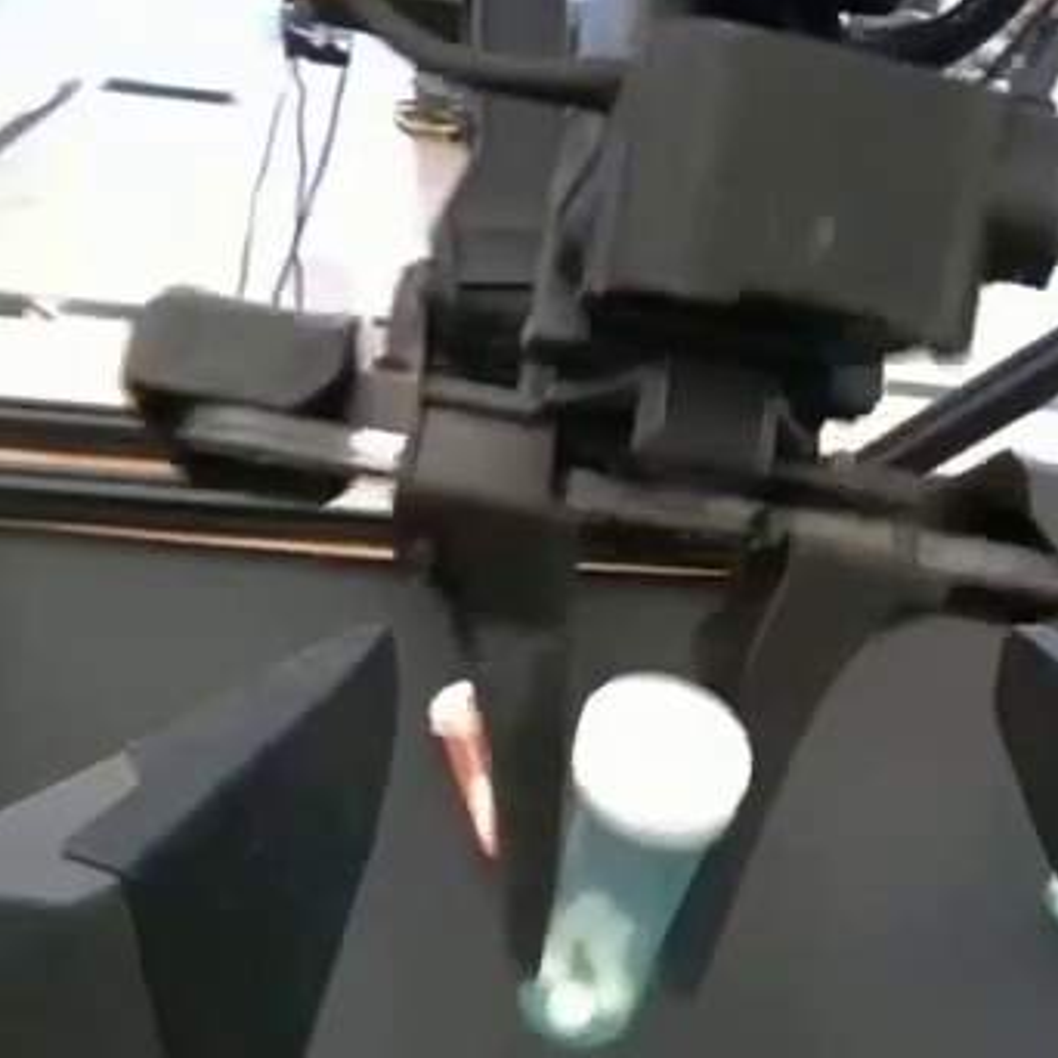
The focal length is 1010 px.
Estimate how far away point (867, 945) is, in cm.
34.4
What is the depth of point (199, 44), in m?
3.731
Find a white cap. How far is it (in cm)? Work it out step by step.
Position in the image: (663, 744)
Edge pixels: (573, 761), (750, 761)
Size in pixels = 750 - 573 = 177 px
Real size ≈ 2.7 cm
Depth = focal length · real size / size in pixels = 1010 · 2.7 / 177 = 15.4 cm
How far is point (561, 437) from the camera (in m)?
0.167
